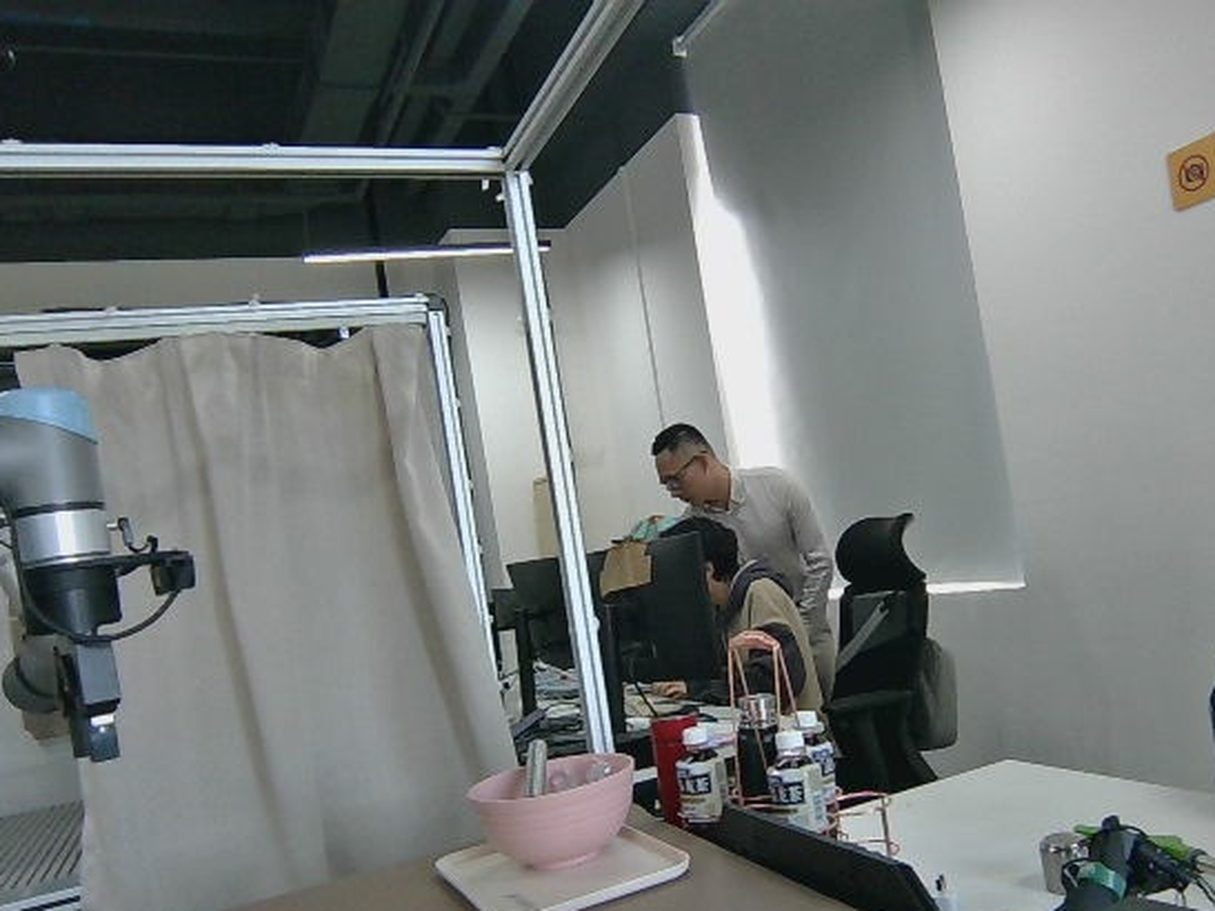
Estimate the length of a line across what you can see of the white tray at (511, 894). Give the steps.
True size ≈ 25.7 cm
Edge pixels: (461, 891), (686, 864)
Size in the image = √((686 − 461)² + (891 − 864)²) = 227 px
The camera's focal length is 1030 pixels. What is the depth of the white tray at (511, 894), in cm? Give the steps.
Depth = focal length × true size ÷ size in the image = 1030 × 25.7 ÷ 227 = 116.6 cm
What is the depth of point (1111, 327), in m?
2.922
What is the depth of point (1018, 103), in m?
3.125
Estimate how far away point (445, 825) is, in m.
1.899
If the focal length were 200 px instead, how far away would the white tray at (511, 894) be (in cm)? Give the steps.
Depth = focal length × true size ÷ size in the image = 200 × 25.7 ÷ 227 = 22.6 cm
